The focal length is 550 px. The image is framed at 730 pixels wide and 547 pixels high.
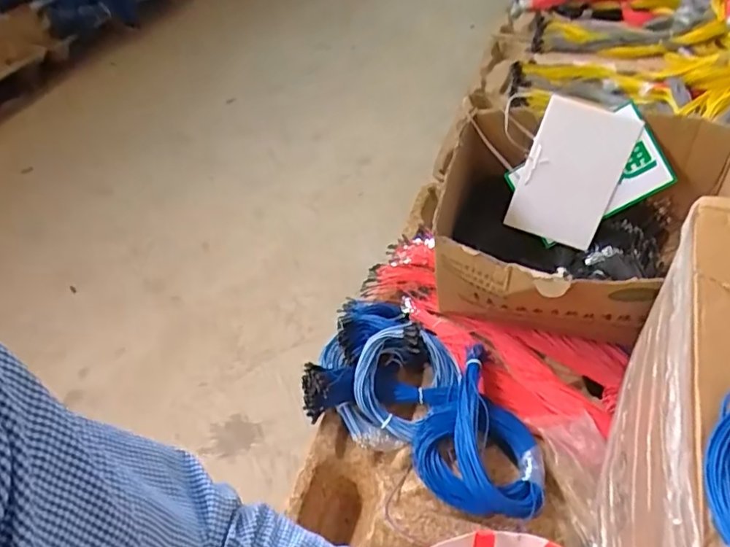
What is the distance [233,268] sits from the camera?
1394mm

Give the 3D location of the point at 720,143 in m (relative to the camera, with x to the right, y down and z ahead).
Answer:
(0.710, -0.261, 1.100)

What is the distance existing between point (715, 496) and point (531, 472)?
0.491 meters

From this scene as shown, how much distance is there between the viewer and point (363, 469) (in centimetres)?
103.5

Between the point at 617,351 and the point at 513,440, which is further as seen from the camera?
the point at 617,351

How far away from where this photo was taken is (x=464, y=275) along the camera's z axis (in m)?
1.062

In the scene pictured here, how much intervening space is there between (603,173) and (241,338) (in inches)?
35.77

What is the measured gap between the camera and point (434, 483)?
981 millimetres

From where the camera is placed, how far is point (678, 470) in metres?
0.537

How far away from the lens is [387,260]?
1.408m

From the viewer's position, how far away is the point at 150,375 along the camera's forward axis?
144.2 centimetres

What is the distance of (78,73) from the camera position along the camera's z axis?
182.1 centimetres

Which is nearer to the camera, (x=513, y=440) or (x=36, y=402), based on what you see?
(x=36, y=402)

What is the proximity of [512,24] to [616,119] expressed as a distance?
1671 mm

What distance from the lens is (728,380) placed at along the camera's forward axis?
1.945 feet

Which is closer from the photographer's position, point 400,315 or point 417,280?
point 400,315

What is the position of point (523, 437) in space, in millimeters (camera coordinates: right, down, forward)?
(293, 304, 1021)

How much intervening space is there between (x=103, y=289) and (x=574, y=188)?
1.259m

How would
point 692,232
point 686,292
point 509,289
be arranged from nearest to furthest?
1. point 686,292
2. point 692,232
3. point 509,289

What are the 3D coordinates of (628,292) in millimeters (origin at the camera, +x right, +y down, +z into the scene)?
(439, 31, 915)

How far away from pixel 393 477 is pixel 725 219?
678mm

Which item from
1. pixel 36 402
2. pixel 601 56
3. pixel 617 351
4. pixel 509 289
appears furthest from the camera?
pixel 601 56

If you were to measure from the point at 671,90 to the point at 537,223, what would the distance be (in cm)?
80.9
